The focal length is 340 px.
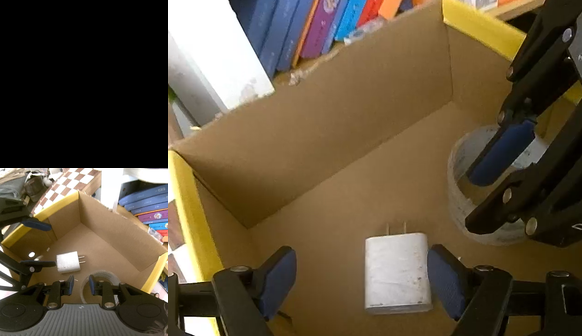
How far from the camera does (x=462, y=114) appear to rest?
12.69 inches

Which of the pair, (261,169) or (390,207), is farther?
(390,207)

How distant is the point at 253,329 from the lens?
67mm

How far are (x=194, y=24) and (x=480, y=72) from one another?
216 mm

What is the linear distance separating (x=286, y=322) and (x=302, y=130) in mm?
144

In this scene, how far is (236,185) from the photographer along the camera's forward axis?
0.25 m

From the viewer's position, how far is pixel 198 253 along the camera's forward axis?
152 millimetres

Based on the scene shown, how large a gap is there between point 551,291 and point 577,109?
2.68 inches

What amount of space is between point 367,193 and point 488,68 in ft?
0.47

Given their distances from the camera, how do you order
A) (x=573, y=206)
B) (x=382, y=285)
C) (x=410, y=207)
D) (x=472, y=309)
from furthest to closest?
(x=410, y=207) → (x=382, y=285) → (x=573, y=206) → (x=472, y=309)

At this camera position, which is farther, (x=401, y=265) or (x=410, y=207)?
(x=410, y=207)

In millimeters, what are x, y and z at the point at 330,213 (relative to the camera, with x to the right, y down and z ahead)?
(-37, 39, 287)

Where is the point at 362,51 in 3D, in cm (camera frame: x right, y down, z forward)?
(-0.9, -8.4, 23.8)

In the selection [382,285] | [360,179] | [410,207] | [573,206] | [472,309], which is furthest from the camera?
[360,179]

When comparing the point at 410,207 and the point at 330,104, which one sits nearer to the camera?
the point at 330,104

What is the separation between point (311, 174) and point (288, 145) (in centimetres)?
4.4

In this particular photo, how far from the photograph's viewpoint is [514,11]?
36.2cm

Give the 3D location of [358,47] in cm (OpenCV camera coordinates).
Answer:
(-1.1, -8.6, 23.4)

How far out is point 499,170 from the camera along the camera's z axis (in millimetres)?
177

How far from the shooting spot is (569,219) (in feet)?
0.33

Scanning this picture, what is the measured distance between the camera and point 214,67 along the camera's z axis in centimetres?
21.5

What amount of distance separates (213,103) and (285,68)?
8.6cm

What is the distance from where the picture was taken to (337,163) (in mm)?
301
